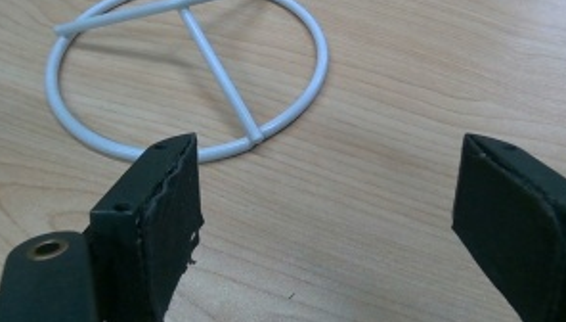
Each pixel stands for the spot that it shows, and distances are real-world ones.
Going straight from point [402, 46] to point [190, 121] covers 11.7 cm.
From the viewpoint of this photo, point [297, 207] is 15.8 cm away.
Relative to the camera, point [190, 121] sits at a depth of 18.3 cm.
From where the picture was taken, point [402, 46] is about 21.6 cm away.
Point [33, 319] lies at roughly 5.2 cm from the camera.
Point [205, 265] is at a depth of 14.4 cm.
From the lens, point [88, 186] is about 16.2 cm away.
